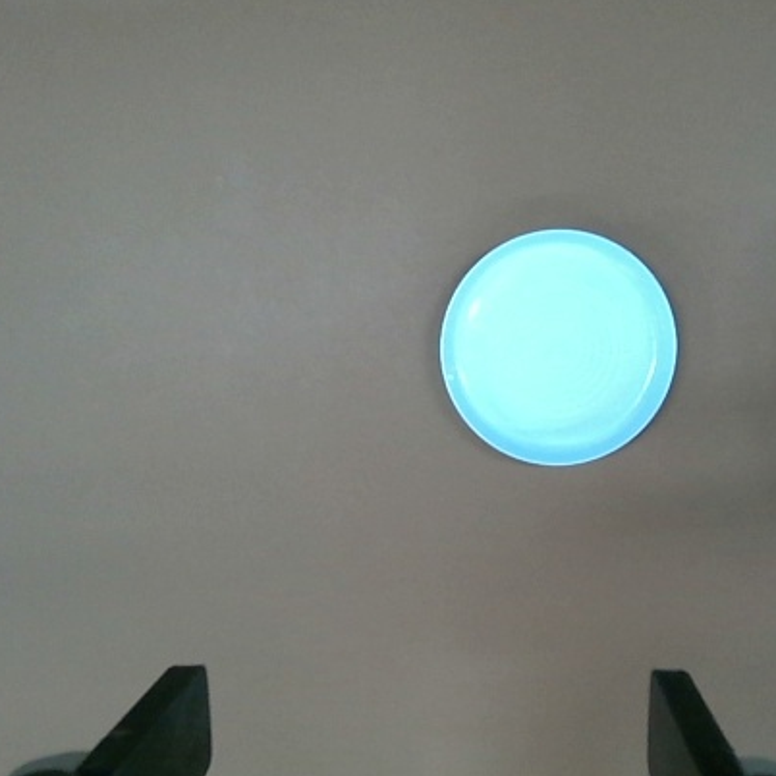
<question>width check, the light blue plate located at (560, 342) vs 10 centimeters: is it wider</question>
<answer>yes</answer>
